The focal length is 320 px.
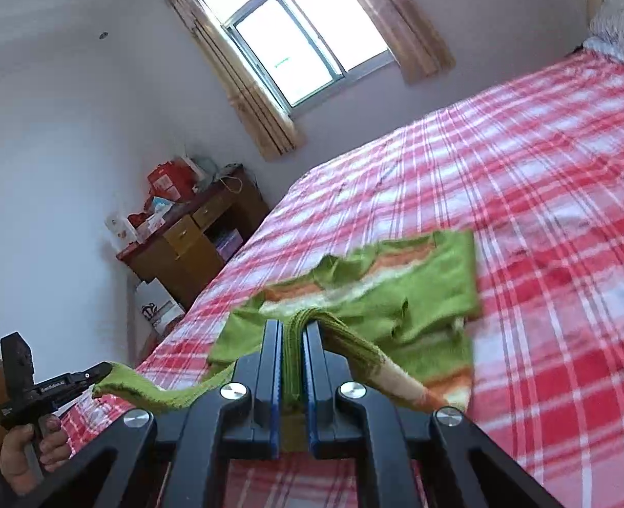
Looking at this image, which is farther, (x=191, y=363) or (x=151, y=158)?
(x=151, y=158)

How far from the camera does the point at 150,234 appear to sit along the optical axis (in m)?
1.66

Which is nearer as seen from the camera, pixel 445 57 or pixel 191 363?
pixel 191 363

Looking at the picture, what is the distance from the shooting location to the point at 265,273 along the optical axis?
0.73m

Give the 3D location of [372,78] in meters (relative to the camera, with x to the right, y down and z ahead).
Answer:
(0.425, -1.167, 1.840)

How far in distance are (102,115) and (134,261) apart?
1.29m

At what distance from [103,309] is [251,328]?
171.0cm

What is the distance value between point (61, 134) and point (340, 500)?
258.0cm

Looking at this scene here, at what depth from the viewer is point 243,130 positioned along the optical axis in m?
2.31

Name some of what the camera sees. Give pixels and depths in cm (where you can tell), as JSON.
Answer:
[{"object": "sweater", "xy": [392, 299], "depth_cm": 39.7}, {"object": "bed", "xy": [566, 227]}]

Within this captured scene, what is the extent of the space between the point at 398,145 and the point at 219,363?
915 millimetres

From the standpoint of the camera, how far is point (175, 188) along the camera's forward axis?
2202 mm

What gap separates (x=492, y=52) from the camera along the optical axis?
1.44 meters

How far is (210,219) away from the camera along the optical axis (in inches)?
80.88

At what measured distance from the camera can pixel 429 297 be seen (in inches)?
14.37

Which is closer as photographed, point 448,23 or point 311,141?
point 448,23

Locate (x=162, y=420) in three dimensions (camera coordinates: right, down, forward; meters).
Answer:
(-0.039, 0.046, 0.069)

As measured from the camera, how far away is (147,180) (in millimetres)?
2245
